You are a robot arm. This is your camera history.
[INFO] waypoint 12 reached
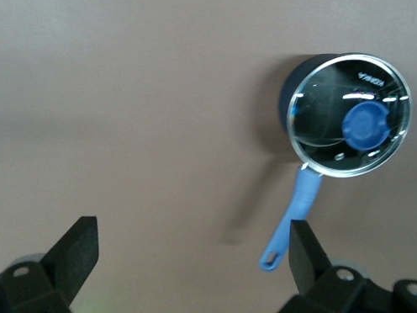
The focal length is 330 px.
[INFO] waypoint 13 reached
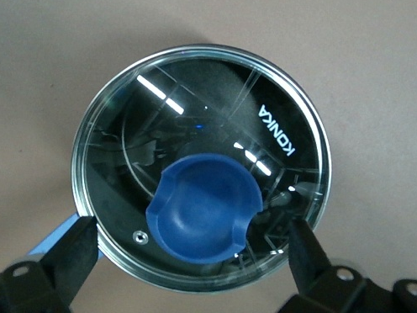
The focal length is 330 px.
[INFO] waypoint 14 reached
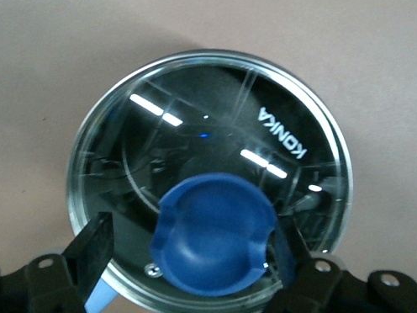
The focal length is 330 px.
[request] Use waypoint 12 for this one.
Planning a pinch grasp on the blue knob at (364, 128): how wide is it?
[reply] I'd estimate 2.3 inches.
